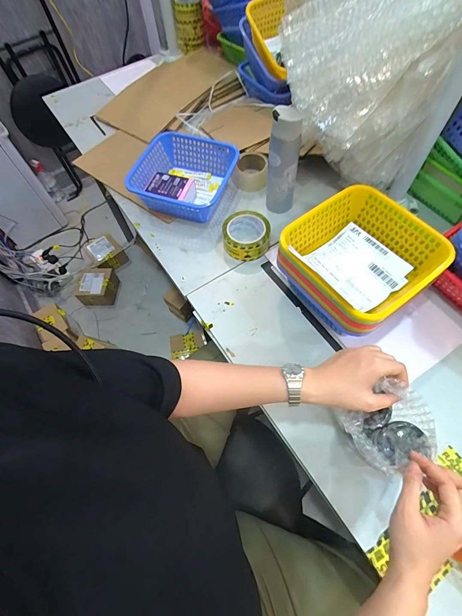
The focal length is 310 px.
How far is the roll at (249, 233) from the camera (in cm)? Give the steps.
Opposite edges: (246, 210), (246, 261)
True size ~ 11.6 cm
Apparent size = 261 - 210 = 51 px
Distance = focal length * true size / apparent size = 310 * 11.6 / 51 = 70.5 cm
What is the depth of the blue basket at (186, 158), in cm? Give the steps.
Opposite edges: (141, 155), (224, 191)
True size ~ 22.4 cm
Apparent size = sqrt((224 - 141)**2 + (191 - 155)**2) = 90 px
Distance = focal length * true size / apparent size = 310 * 22.4 / 90 = 77.2 cm
